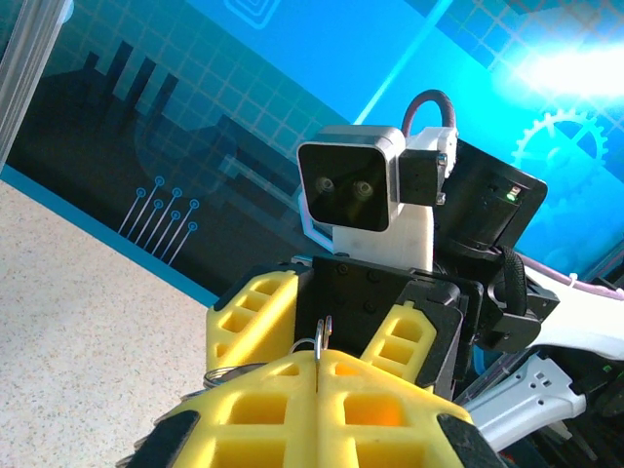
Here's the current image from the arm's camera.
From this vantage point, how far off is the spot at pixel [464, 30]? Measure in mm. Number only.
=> 575
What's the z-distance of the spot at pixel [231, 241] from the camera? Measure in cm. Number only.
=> 71.0
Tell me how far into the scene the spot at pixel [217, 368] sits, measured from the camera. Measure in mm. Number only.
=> 130
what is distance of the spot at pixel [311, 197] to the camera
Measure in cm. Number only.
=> 18.4
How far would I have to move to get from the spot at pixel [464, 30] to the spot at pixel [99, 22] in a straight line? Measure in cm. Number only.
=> 57.4
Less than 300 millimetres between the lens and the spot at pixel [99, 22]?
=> no
